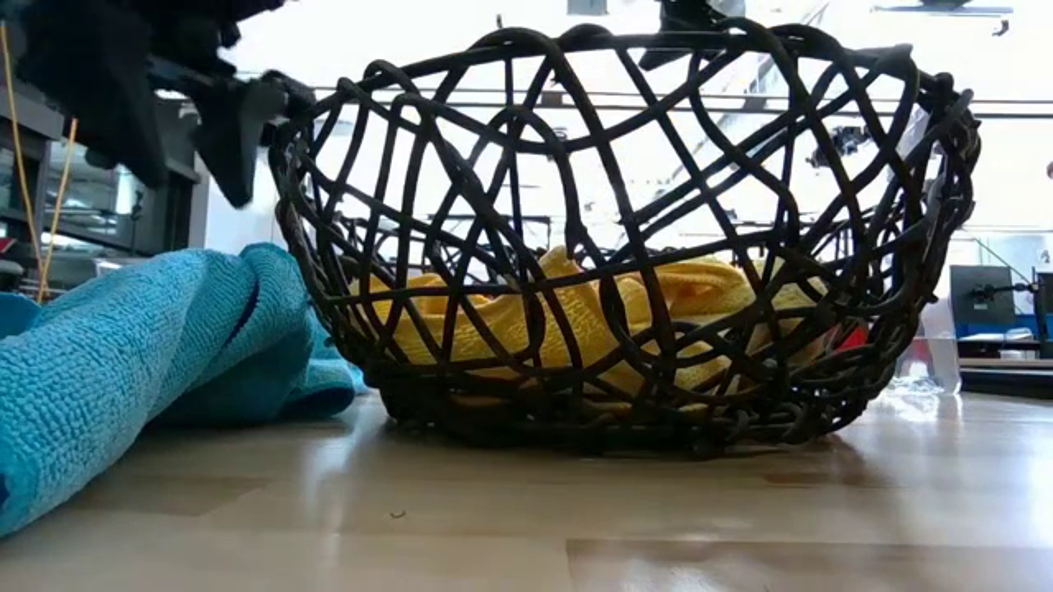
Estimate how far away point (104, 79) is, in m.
0.25
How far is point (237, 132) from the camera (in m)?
0.30
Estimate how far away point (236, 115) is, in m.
0.30
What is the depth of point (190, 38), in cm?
29.9
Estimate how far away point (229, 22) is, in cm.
30.2
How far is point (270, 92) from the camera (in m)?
0.31
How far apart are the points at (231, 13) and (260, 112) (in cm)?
5.2
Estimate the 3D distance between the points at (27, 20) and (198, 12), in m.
0.07
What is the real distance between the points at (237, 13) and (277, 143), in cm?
9.2
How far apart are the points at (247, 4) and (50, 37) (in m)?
0.09
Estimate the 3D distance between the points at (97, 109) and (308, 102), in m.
0.12
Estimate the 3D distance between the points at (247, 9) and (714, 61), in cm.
35.7
